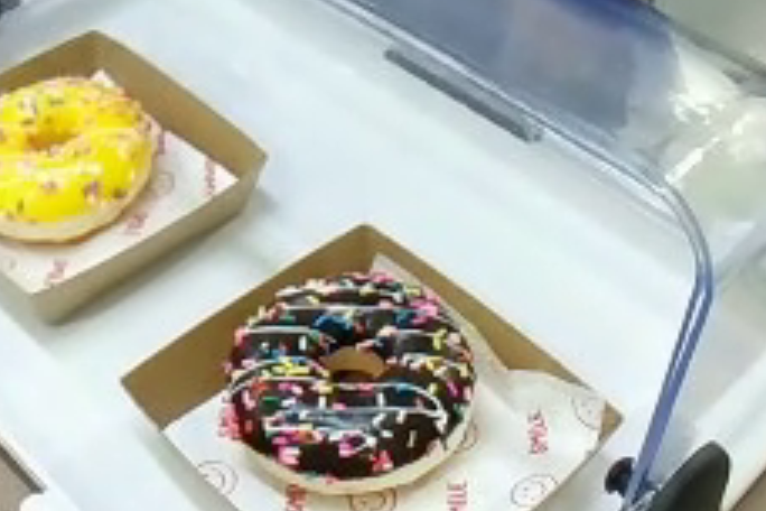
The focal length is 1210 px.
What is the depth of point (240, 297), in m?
0.477
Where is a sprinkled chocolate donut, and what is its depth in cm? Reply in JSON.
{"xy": [354, 374], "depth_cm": 44.1}
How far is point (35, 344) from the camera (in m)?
0.509
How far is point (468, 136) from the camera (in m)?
0.578
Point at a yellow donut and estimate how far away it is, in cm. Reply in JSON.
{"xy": [55, 163], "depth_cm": 53.9}
